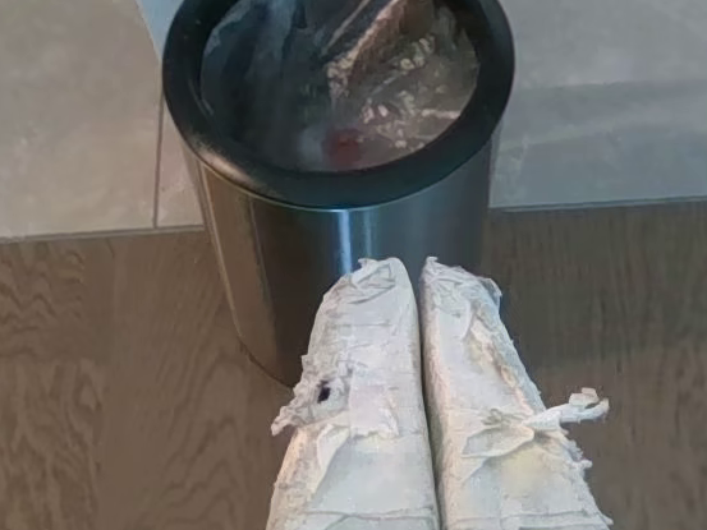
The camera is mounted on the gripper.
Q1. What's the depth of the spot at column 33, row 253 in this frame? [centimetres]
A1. 83.1 centimetres

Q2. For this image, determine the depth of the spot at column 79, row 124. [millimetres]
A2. 903 millimetres

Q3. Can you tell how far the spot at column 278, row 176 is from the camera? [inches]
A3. 19.5 inches

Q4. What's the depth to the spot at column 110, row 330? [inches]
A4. 31.1 inches

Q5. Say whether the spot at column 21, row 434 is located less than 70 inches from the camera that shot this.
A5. yes

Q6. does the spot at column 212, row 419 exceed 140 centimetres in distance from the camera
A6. no

